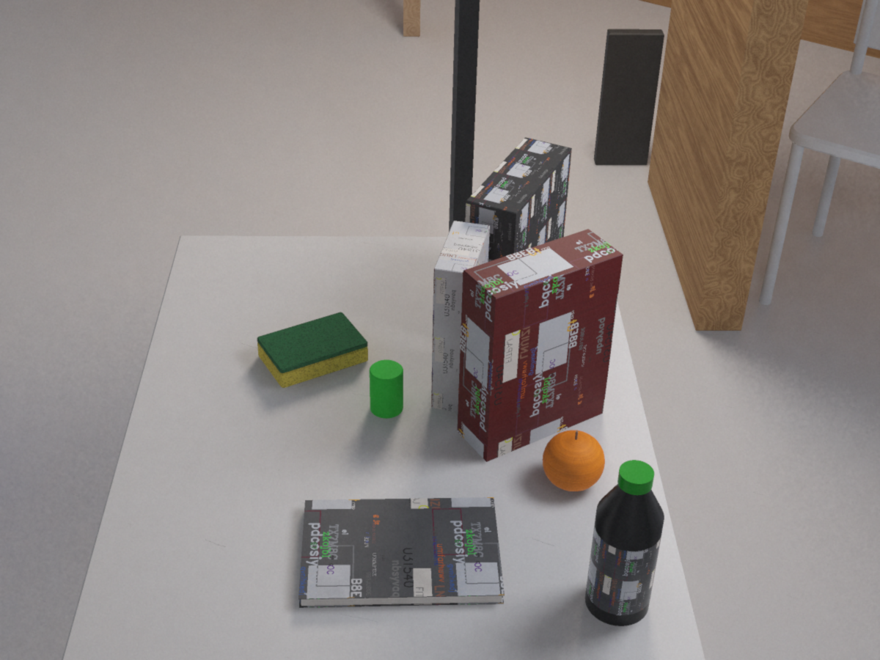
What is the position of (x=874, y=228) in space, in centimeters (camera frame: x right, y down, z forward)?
(115.9, -27.1, 327.4)

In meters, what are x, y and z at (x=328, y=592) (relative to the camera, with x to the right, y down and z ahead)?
(-0.103, 0.241, 1.127)

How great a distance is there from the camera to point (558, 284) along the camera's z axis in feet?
3.957

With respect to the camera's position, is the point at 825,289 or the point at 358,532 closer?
the point at 358,532

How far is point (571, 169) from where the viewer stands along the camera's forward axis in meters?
3.503

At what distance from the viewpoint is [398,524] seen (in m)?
1.198

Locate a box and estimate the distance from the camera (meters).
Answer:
(448,306), 1.276 meters

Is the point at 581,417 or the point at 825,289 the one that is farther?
the point at 825,289

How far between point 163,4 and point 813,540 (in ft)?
10.287

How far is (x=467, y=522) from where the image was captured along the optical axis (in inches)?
47.34

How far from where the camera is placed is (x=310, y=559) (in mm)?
1159

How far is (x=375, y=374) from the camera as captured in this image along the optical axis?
4.329 ft

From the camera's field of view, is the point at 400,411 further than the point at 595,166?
No

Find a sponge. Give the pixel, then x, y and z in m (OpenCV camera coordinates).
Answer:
(312, 349), at (-0.145, 0.022, 1.398)

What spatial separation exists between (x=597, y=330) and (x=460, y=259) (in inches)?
6.33

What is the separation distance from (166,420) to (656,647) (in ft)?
1.893

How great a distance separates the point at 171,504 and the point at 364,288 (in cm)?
42.6

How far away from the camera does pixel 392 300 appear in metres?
1.529

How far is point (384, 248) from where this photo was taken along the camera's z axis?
5.330 ft
